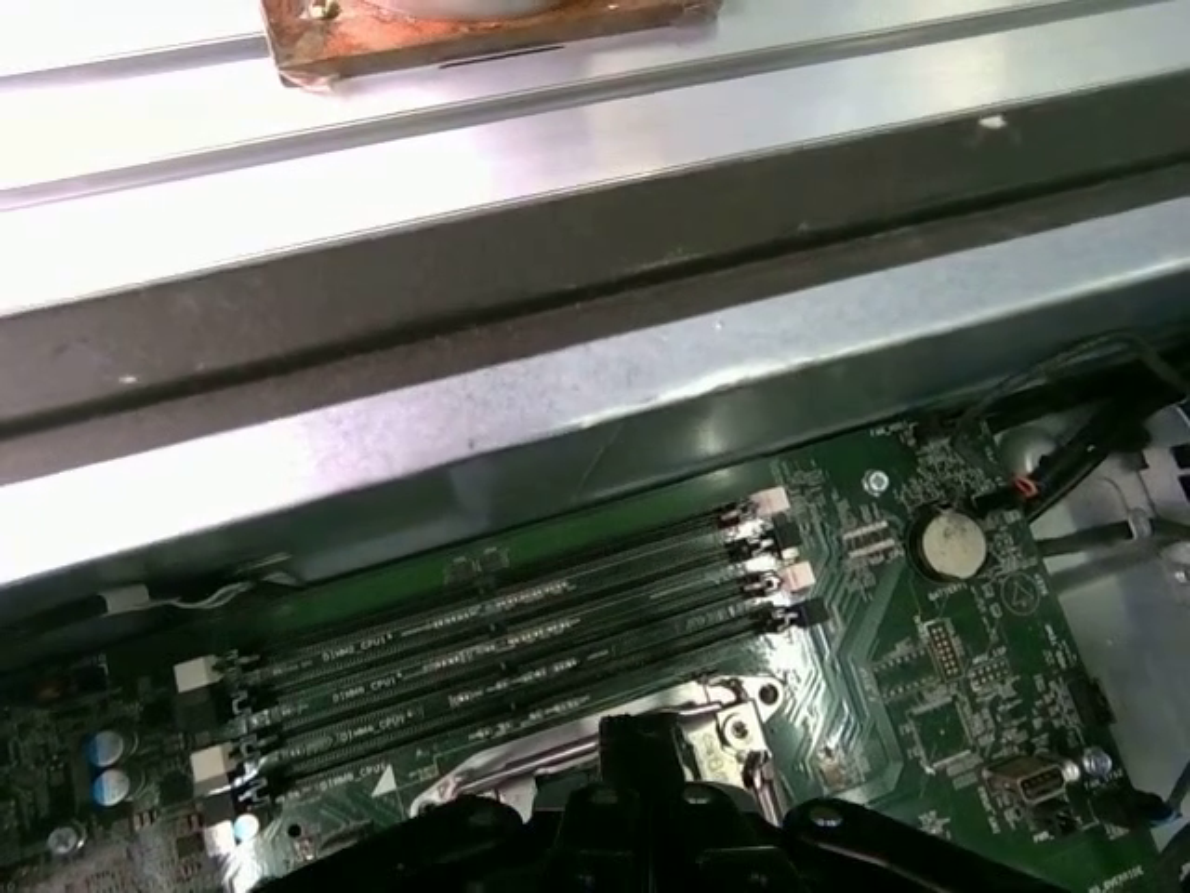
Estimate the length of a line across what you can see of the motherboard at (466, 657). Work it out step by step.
Real span ≈ 27.6 cm
Endpoints: (82, 657), (1077, 657)
Span in pixels = 1077 - 82 = 995 px
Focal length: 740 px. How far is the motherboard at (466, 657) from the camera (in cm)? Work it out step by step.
Depth = focal length * real span / span in pixels = 740 * 27.6 / 995 = 20.5 cm
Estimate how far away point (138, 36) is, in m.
0.24
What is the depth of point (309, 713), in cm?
18.7
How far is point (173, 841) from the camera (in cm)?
17.8
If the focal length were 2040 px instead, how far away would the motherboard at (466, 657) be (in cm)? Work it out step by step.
Depth = focal length * real span / span in pixels = 2040 * 27.6 / 995 = 56.6 cm
